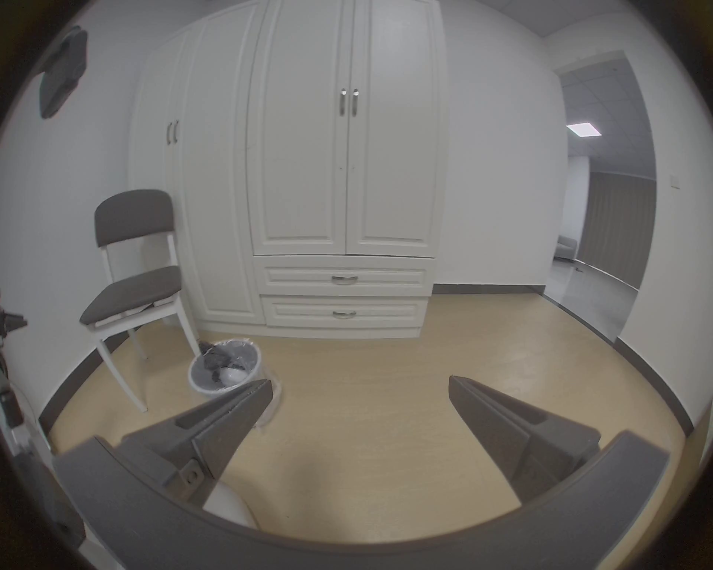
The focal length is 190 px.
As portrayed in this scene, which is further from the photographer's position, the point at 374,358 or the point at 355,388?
the point at 374,358

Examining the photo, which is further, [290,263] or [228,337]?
[228,337]

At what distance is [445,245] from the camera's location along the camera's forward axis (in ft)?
4.357

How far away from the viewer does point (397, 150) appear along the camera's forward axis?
62.6 cm

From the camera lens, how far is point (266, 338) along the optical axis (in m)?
0.940

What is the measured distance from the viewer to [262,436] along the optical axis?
0.480 meters

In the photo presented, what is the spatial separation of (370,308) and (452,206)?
3.115 feet

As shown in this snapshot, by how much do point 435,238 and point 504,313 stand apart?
100.0 centimetres

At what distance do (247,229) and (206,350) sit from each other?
0.496 m

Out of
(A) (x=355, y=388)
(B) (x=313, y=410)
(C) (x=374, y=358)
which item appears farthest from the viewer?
(C) (x=374, y=358)

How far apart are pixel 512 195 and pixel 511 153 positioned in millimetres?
326

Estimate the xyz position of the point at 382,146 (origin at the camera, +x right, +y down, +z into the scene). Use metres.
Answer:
(0.097, -0.518, 0.620)

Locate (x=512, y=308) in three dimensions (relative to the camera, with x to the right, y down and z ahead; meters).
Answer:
(1.265, 0.190, 1.301)

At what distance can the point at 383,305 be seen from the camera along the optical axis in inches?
35.16

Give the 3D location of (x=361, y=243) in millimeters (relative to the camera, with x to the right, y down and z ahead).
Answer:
(21, -169, 773)

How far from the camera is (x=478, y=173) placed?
1.103 m

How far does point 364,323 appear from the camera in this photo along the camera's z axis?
92.9 cm

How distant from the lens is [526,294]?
157.6 cm

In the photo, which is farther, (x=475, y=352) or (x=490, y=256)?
(x=490, y=256)

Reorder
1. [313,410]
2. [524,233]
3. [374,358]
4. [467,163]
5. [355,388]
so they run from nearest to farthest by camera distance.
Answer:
[313,410], [355,388], [374,358], [467,163], [524,233]

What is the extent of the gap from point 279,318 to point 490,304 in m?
1.545

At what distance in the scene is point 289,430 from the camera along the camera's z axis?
1.692ft

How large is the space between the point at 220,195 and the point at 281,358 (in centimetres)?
76.2
